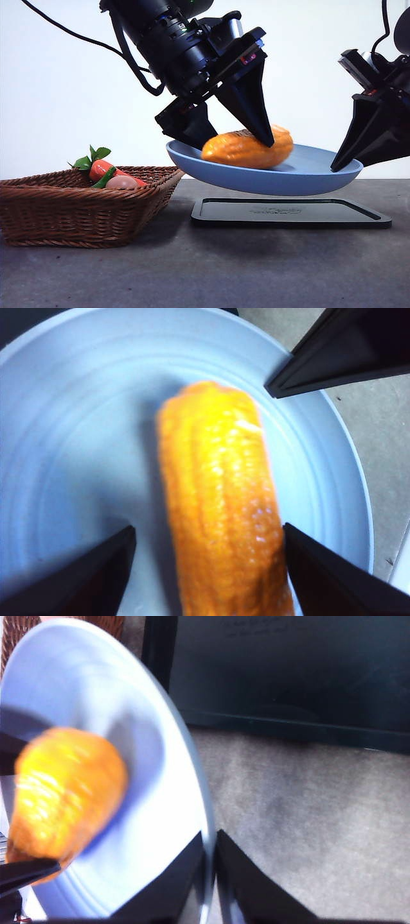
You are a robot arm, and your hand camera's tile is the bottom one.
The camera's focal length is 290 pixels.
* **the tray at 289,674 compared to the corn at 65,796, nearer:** corn
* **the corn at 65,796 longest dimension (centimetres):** 6.7
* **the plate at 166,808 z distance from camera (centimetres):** 13.2
